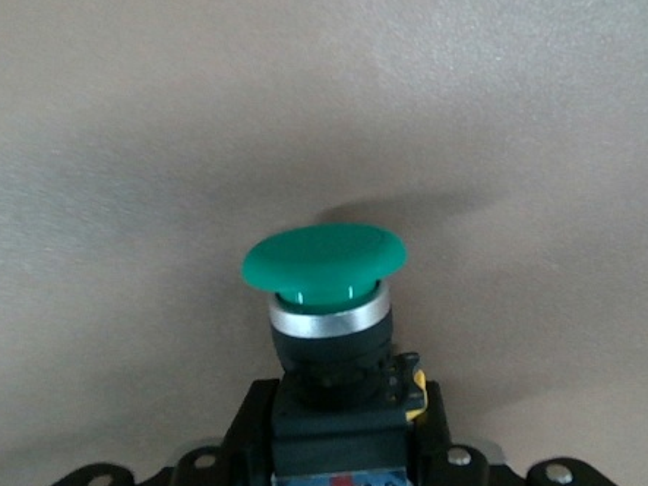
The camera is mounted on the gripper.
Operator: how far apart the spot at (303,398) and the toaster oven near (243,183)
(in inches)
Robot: No toaster oven in view, so I can't say.
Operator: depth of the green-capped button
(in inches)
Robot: 5.3 in
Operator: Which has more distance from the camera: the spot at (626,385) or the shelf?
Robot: I'd need a view that shows the shelf, and this one doesn't.
